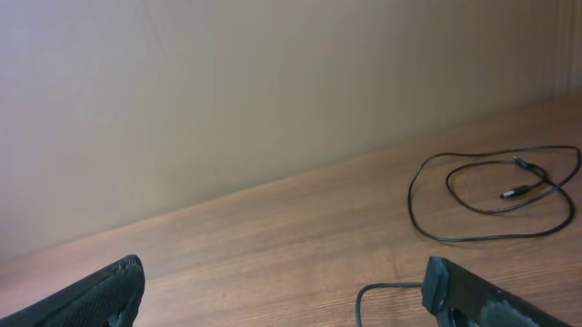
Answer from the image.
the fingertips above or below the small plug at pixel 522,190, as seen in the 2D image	below
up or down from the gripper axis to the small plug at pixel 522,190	down
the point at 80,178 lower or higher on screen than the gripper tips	higher
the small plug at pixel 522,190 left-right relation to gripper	right
